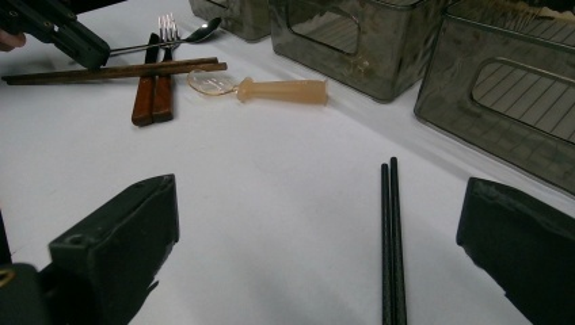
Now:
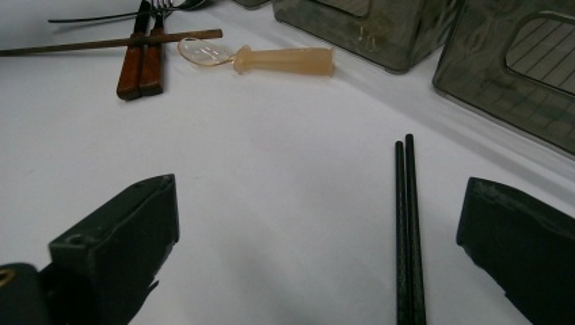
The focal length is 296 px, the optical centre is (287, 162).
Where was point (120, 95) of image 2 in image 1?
[134, 122]
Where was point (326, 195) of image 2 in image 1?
[320, 211]
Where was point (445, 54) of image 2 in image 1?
[423, 88]
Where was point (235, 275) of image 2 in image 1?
[241, 282]
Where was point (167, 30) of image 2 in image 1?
[176, 62]
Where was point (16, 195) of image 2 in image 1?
[42, 213]
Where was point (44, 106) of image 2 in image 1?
[63, 131]
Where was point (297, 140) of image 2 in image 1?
[295, 162]
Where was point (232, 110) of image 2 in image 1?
[236, 135]
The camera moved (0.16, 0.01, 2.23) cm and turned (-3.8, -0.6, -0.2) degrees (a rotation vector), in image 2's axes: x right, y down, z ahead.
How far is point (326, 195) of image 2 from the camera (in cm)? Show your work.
In image 1: (320, 211)
Lens distortion: small
Corrected for the turn = (320, 211) rotated by (3.8, 0.6, 0.2) degrees = (323, 191)
Disparity in y = 191 - 195 = -4 px, too small to triangulate
Estimated depth: about 15.5 cm
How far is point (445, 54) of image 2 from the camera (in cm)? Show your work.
In image 1: (423, 88)
Lens distortion: small
Corrected for the turn = (423, 88) rotated by (3.8, 0.6, 0.2) degrees = (430, 67)
Disparity in x = 430 - 445 = -15 px
Pixels from centre = 430 - 287 = 143 px
Depth = (focal length * move right - pixels from centre * move ahead) / disparity = (296 * 0.16 - 143 * 2.23) / (-15) = (47.36 - 318.89) / (-15) = -271.53 / (-15) = 18.1 cm
